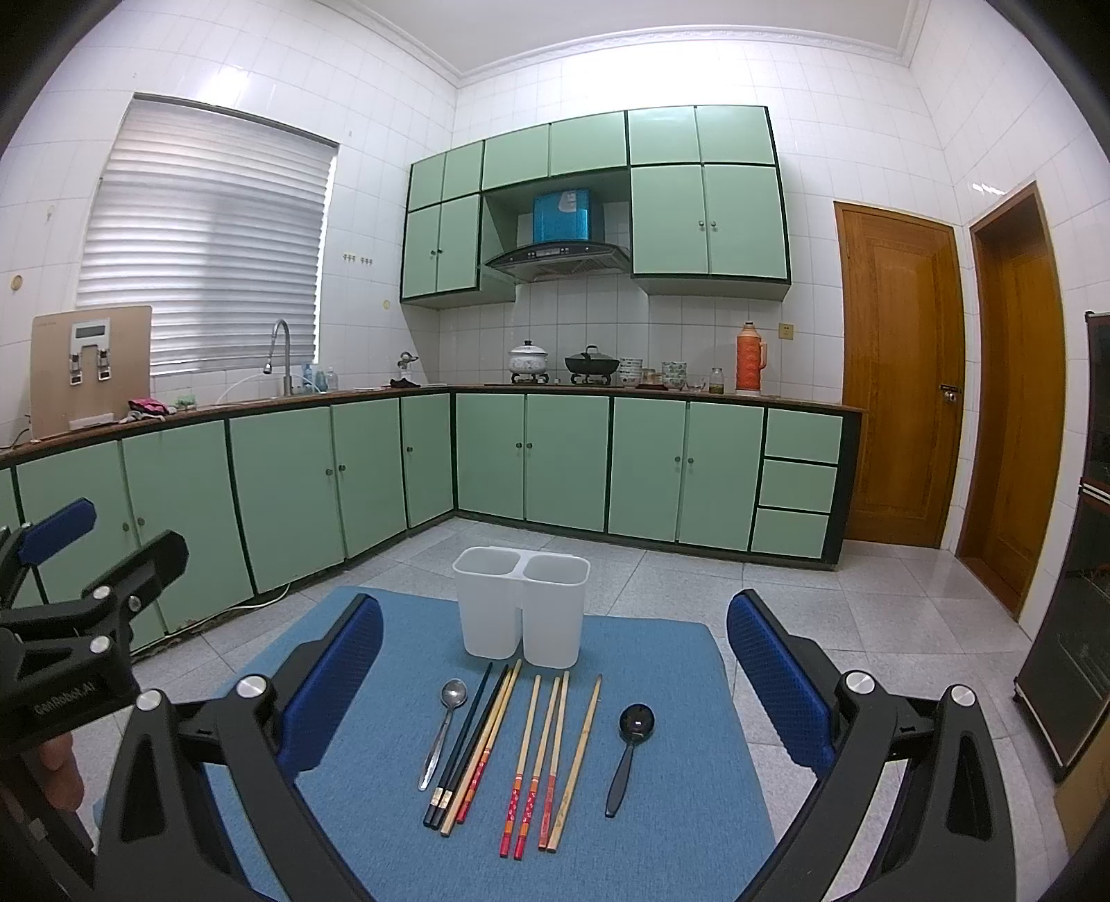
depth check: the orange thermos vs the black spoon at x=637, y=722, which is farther the orange thermos
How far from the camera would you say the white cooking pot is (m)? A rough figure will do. 2.37m
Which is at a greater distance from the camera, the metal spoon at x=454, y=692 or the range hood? the range hood
